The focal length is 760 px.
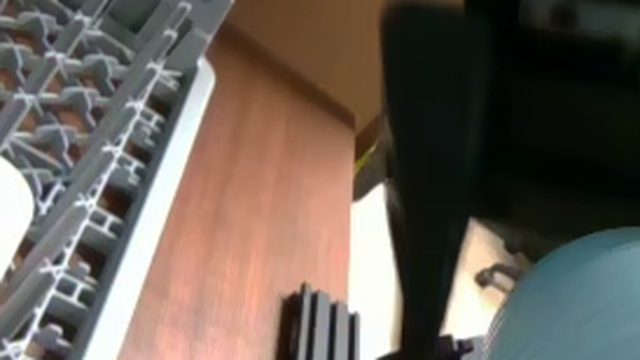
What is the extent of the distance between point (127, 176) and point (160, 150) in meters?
0.043

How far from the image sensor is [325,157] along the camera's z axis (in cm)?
83.7

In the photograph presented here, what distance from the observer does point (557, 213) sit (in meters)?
0.172

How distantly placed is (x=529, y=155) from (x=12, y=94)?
0.488 m

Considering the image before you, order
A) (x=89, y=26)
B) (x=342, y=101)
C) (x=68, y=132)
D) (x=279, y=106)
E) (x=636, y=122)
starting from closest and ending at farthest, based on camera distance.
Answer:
1. (x=636, y=122)
2. (x=68, y=132)
3. (x=89, y=26)
4. (x=279, y=106)
5. (x=342, y=101)

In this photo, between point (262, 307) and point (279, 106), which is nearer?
point (262, 307)

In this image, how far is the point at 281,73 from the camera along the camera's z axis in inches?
35.21

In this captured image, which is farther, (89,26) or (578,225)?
(89,26)

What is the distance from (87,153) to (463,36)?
17.71 inches

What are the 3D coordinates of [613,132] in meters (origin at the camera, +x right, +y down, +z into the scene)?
(0.064, -0.011, 0.158)

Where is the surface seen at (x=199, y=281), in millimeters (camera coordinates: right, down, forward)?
(-87, 77, 593)

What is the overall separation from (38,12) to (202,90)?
14.2 cm

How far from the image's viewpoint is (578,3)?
152 mm

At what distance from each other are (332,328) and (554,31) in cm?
49.1

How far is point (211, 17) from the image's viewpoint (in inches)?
27.47

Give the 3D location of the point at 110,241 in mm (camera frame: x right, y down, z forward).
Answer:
(-137, 43, 542)

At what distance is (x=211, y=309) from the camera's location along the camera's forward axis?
58.1cm

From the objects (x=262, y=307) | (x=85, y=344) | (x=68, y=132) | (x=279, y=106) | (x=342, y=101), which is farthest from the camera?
(x=342, y=101)

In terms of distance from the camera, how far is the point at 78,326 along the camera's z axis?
0.490 meters

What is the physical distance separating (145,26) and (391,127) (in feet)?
1.906

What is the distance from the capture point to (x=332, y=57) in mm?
884

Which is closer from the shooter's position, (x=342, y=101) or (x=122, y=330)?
(x=122, y=330)

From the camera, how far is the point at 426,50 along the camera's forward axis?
144mm
